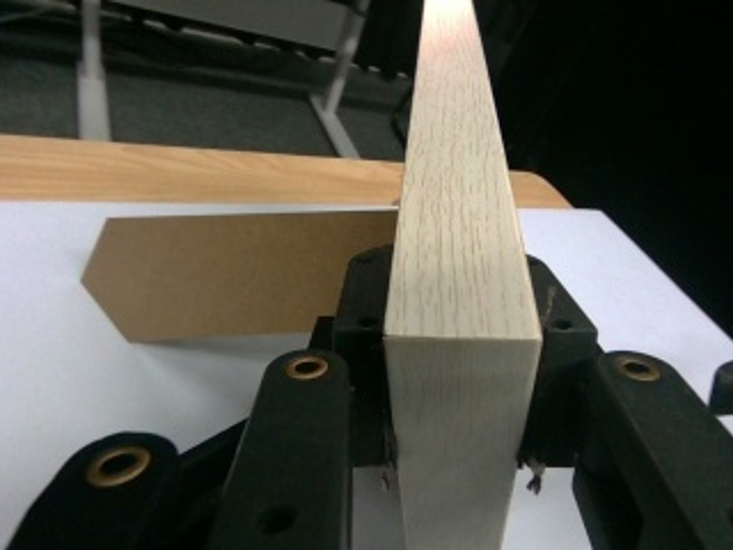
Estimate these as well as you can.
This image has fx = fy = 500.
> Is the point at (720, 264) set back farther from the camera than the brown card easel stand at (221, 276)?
yes
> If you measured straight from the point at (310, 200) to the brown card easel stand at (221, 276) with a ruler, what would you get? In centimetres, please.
18.9 centimetres
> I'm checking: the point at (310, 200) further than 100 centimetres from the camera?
no
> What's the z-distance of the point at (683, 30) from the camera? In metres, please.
1.091 metres
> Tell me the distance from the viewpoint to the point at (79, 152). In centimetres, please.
37.1 centimetres
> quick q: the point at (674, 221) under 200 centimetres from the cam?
yes
